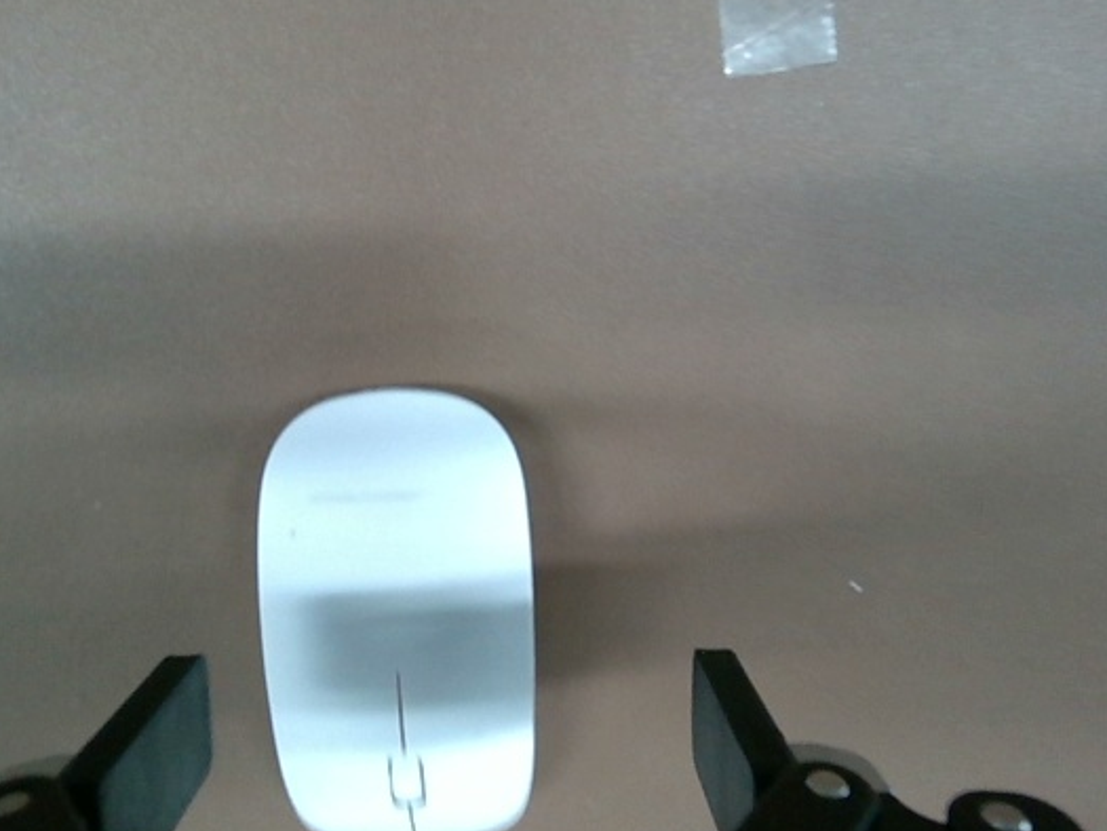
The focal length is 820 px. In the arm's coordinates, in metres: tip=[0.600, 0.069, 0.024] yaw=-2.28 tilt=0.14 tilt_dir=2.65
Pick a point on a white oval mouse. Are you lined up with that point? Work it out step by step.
White oval mouse: at (395, 545)
Where the gripper would land: (457, 620)
Gap right in the image ≈ -0.013 m
Gap up in the image ≈ 0.018 m
Image right, in the arm's axes = (cos(yaw), sin(yaw)) = (cos(-2.28), sin(-2.28)) = (-0.651, -0.759)
Image up, in the arm's axes = (-sin(yaw), cos(yaw)) = (0.759, -0.651)
Move = gap right × image right + gap up × image up = -0.013 × (-0.651, -0.759) + 0.018 × (0.759, -0.651) = (0.022, -0.002) m
Goal = tip + move = (0.600, 0.069) + (0.022, -0.002) = (0.622, 0.067) m
Length of the move = √(0.022² + (-0.002)²) = 0.022 m
Lined up (within 0.02 m)? 0.022 ≥ 0.02, so no
